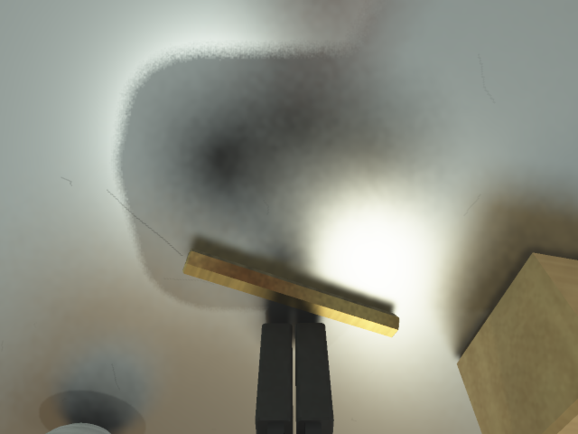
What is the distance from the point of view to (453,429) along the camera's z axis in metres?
0.169

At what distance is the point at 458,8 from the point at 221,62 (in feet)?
0.157

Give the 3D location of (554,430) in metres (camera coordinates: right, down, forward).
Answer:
(0.062, 0.049, 0.099)

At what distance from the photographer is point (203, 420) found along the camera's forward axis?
0.168m

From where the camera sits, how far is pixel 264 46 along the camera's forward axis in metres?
0.087

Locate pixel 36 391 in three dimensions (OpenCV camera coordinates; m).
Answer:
(-0.093, 0.064, 0.157)

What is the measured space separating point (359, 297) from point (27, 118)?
9.7cm

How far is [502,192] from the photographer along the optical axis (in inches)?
4.18

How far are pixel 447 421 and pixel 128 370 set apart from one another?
12.1 cm

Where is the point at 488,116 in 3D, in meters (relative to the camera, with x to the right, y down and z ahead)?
(0.044, -0.022, 0.095)

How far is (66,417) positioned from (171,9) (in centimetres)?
15.9

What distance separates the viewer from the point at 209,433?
6.81 inches

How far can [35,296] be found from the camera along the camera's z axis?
0.129 meters

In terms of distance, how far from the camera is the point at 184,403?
0.528 ft

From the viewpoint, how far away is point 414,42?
0.086m

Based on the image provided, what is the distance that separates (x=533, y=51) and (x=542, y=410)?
8.2cm

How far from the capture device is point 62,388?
0.156 metres
